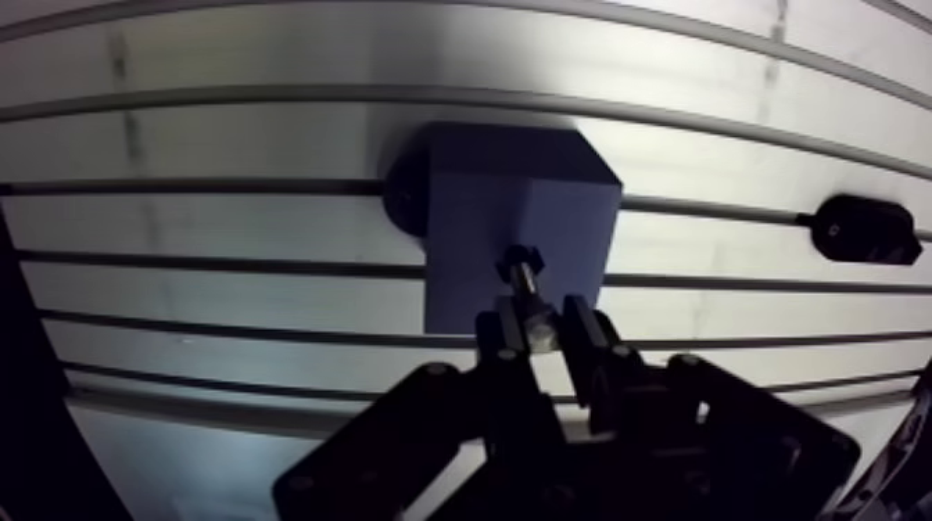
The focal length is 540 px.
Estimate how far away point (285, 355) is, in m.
0.327
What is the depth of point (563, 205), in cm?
20.0
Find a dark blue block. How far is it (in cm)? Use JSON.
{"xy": [526, 187], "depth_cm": 19.7}
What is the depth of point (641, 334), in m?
0.325
